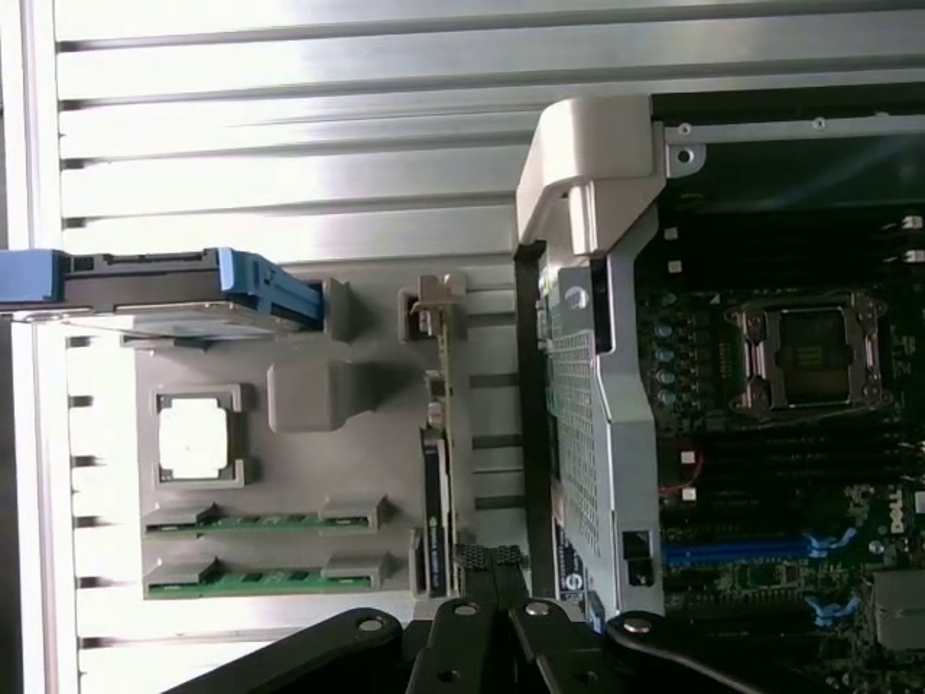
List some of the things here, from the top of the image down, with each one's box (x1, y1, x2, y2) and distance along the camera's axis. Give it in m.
1. computer motherboard: [636, 208, 925, 693]; 0.350 m
2. blue hard drive caddy: [0, 247, 324, 340]; 0.220 m
3. green RAM stick: [145, 513, 370, 536]; 0.349 m
4. green RAM stick: [147, 570, 371, 599]; 0.348 m

